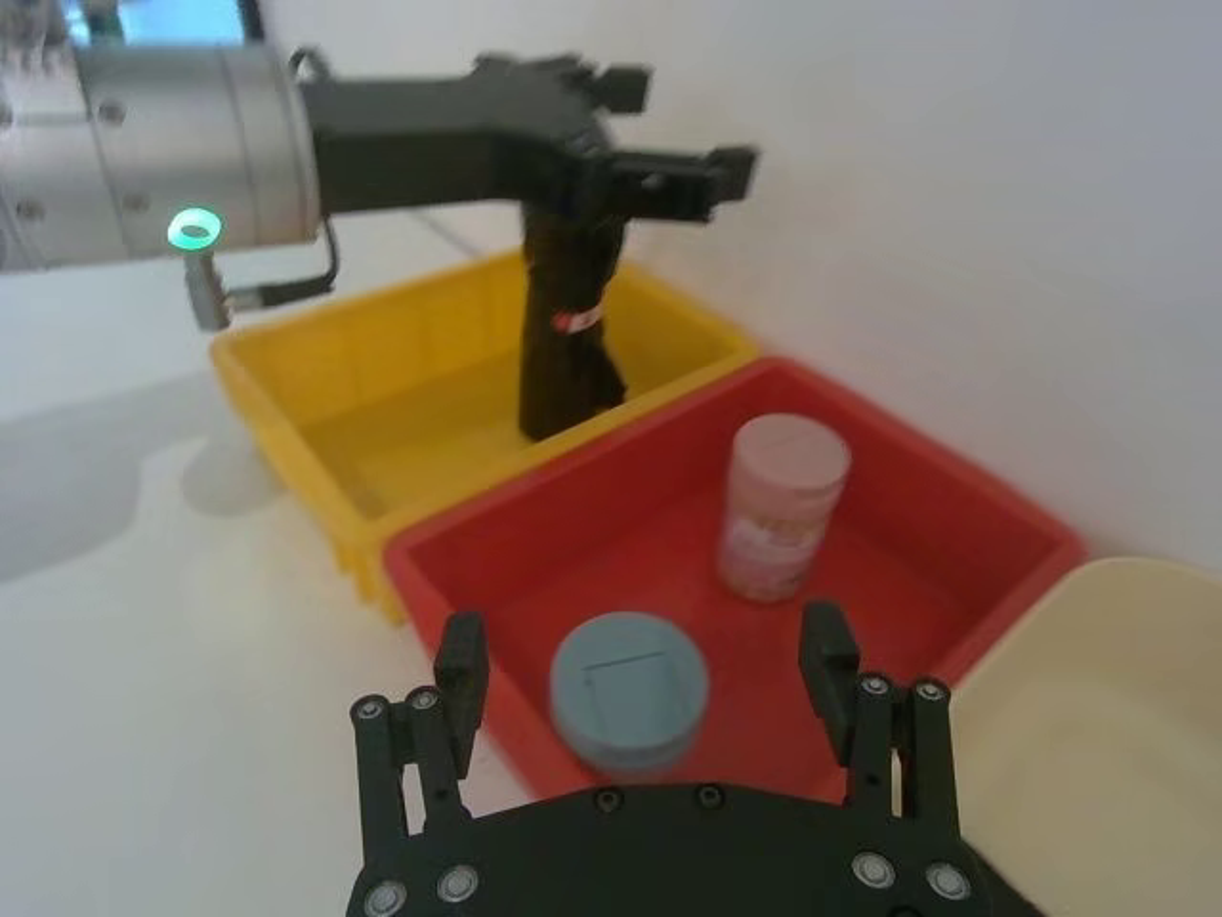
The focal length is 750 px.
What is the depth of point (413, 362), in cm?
46.4
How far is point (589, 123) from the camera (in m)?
0.241
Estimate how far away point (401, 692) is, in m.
0.320
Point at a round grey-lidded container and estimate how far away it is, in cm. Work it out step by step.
Location: (631, 677)
Edge pixels: (550, 693), (707, 693)
Size in pixels = 707 - 550 = 157 px
Actual size ≈ 4.9 cm
Depth = focal length * actual size / size in pixels = 750 * 4.9 / 157 = 23.4 cm
